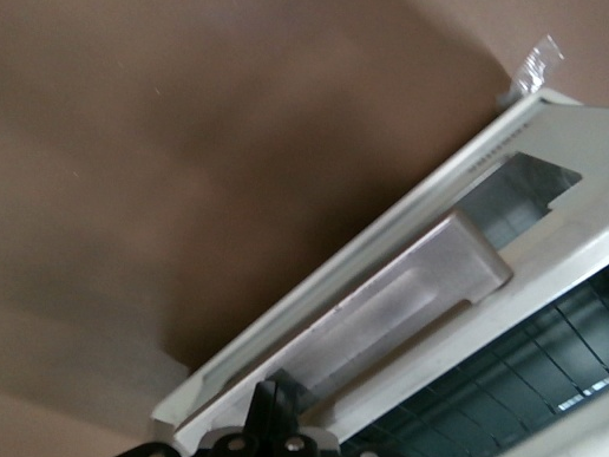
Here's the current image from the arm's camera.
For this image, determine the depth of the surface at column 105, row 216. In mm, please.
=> 292mm.
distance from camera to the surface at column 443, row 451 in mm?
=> 242mm.
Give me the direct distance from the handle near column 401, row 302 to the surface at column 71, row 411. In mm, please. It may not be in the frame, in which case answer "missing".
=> 353mm.
